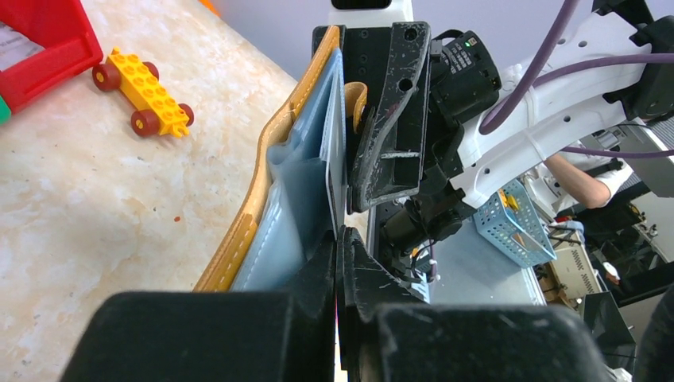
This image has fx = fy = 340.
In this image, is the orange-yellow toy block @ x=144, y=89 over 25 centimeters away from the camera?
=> Yes
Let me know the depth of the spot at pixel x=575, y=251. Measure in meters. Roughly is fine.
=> 2.84
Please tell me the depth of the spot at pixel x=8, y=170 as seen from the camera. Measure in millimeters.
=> 264
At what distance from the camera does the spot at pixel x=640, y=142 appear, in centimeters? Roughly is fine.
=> 83
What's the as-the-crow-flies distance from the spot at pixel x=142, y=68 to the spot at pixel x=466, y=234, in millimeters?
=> 689
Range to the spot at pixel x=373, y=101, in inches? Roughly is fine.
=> 8
